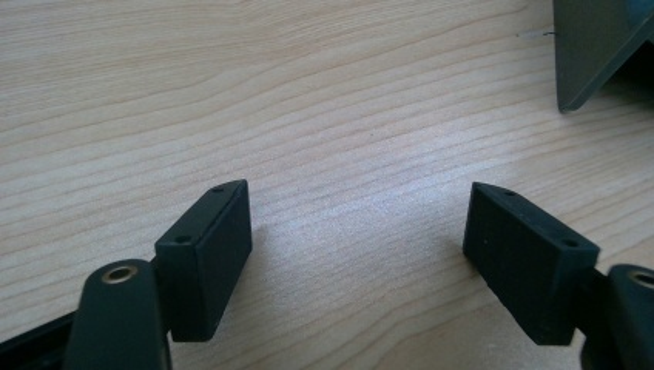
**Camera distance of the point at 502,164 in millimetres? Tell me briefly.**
Close to 126 millimetres.

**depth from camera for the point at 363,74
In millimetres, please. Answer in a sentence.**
It's 146 millimetres away.

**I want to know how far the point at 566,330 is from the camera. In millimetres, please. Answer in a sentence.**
The camera is 67 millimetres from the point at 566,330.

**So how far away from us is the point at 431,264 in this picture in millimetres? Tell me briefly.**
Depth: 107 millimetres.

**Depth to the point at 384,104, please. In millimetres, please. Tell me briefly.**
Maybe 138 millimetres.

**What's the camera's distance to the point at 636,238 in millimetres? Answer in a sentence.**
I'd say 112 millimetres.

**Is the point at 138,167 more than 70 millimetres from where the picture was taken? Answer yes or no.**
Yes.

